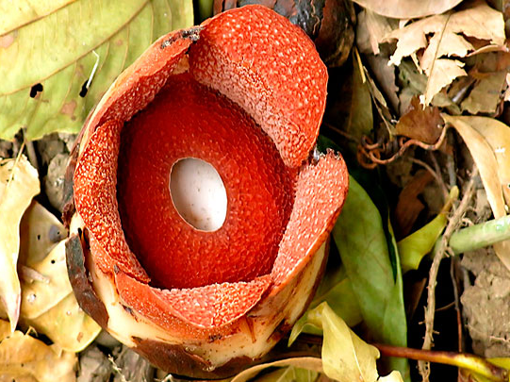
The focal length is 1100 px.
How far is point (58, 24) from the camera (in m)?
0.521
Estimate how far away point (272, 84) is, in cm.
48.6
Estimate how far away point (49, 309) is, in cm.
55.7
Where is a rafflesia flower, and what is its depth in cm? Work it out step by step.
Position in the image: (259, 170)
Endpoints: (166, 371), (251, 6)
Size in pixels = √((251 - 166)² + (371 - 6)²) = 375 px
True size ≈ 16.4 cm
Distance = focal length · true size / size in pixels = 1100 · 16.4 / 375 = 48.1 cm
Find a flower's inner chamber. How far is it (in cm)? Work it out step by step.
Position in the image: (238, 172)
Endpoints: (172, 77), (226, 281)
Size in pixels = √((226 - 172)² + (281 - 77)²) = 211 px
True size ≈ 9.6 cm
Distance = focal length · true size / size in pixels = 1100 · 9.6 / 211 = 50.0 cm
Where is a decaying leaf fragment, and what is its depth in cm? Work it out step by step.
Position in the image: (10, 236)
Endpoints: (12, 328), (22, 157)
Size in pixels = √((22 - 12)² + (328 - 157)²) = 171 px
True size ≈ 8.7 cm
Distance = focal length · true size / size in pixels = 1100 · 8.7 / 171 = 56.0 cm
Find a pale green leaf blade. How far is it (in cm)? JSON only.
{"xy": [372, 271], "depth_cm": 52.9}
